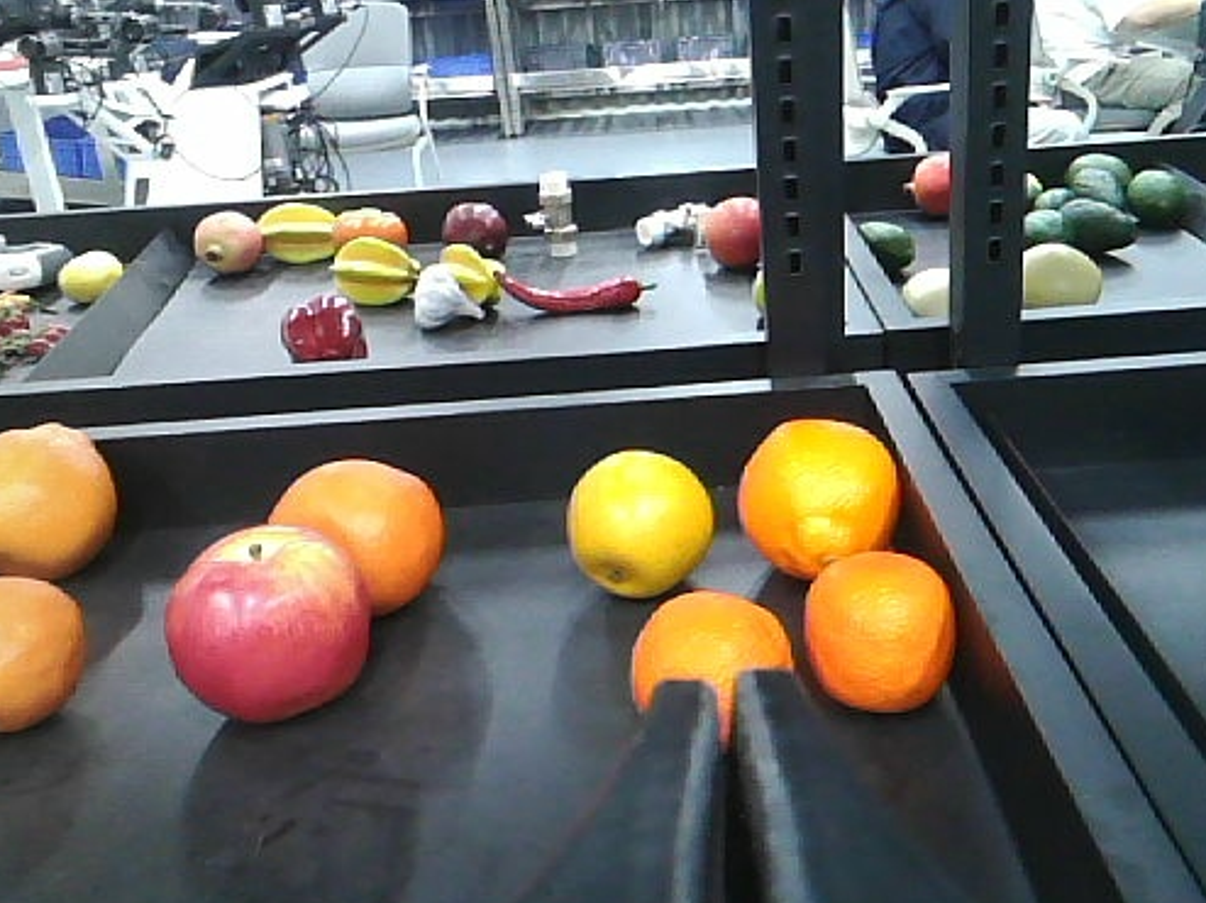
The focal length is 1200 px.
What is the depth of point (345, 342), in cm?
106.9
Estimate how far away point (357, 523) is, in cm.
65.7
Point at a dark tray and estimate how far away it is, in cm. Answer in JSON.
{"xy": [308, 901], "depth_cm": 48.6}
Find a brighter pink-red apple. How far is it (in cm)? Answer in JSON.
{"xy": [267, 613], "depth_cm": 56.7}
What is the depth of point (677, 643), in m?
0.54
